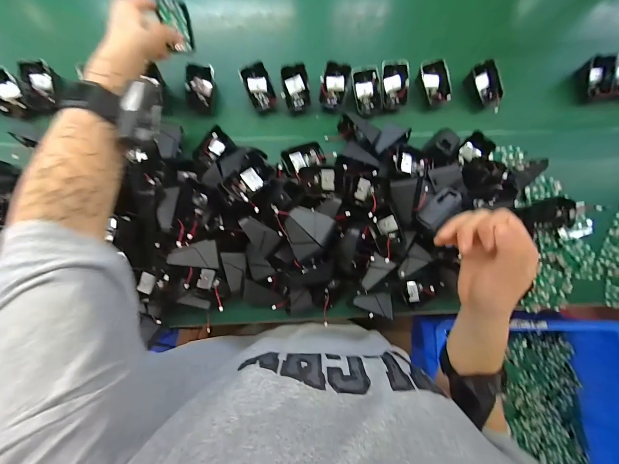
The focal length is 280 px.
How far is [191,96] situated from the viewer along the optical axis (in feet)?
1.523

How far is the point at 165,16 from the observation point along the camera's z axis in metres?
0.404

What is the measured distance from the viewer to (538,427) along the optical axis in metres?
0.625

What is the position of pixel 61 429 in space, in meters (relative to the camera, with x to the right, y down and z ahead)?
(-0.138, 0.110, 0.155)

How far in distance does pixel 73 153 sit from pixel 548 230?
65.6 centimetres

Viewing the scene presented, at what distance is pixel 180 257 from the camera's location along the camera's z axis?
36.4 cm

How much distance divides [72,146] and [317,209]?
0.282 metres

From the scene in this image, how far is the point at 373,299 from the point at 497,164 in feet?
0.947

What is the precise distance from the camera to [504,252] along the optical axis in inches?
10.30

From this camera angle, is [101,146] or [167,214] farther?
[167,214]

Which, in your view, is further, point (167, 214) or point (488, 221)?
point (167, 214)

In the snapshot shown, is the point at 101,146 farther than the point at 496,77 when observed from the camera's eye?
No

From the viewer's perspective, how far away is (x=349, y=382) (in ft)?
0.893

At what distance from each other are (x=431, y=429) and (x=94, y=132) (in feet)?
1.346

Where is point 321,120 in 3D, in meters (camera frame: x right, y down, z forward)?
(0.020, -0.191, 0.477)

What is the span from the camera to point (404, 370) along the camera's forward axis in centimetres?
29.0

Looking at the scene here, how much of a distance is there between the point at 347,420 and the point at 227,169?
1.096ft

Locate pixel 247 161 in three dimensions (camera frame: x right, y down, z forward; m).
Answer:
(-0.086, -0.098, 0.389)

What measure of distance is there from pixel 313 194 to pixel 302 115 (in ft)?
0.528

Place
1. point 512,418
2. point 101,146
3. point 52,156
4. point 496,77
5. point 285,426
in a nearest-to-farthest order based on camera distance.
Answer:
point 285,426, point 52,156, point 101,146, point 496,77, point 512,418

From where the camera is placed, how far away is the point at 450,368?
346mm

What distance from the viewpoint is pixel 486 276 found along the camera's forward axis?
0.280 meters

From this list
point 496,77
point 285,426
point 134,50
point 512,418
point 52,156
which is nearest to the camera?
point 285,426
